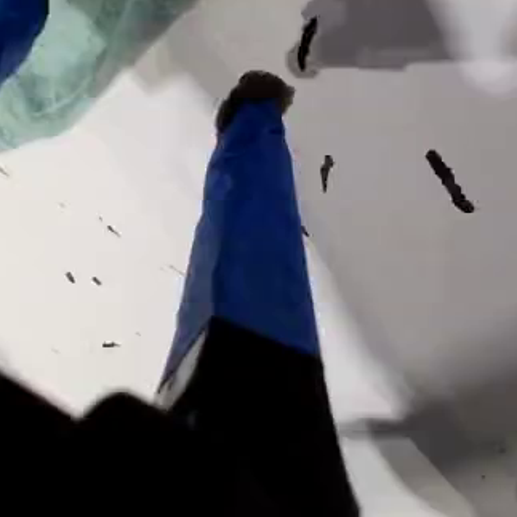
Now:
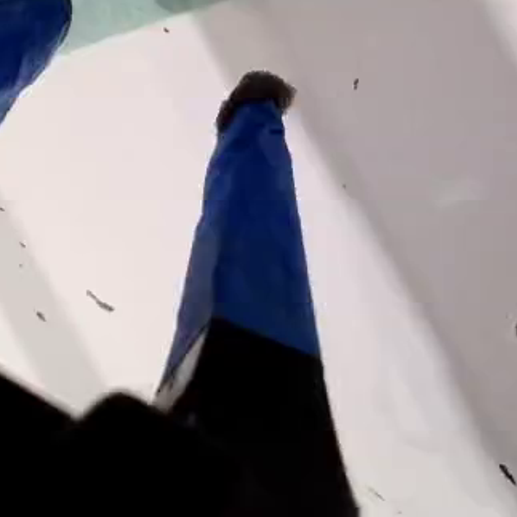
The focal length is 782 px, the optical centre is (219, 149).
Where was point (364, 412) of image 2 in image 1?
[158, 192]
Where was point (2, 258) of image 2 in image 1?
out of view
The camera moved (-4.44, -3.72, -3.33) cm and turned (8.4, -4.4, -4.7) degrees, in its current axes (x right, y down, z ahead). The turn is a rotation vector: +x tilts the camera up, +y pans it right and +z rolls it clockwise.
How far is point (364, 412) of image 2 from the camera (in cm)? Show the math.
Match in image 1: (158, 192)
Lens distortion: small
Without the rotation = (158, 192) rotated by (-8.4, 4.4, 4.7) degrees = (210, 306)
Parallax in x = 210 - 364 = -154 px
Pixels from centre = 210 - 219 = -9 px
Depth = (focal length * move right - pixels from centre * move ahead) / parallax = (782 * (-4.44) - (-9) * (-3.33)) / (-154) = (-3472.08 - 29.97) / (-154) = -3502.05 / (-154) = 22.7 cm
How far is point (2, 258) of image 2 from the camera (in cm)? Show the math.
Match in image 1: out of view, so can't triangulate
Depth by eye ≈ 28.9 cm
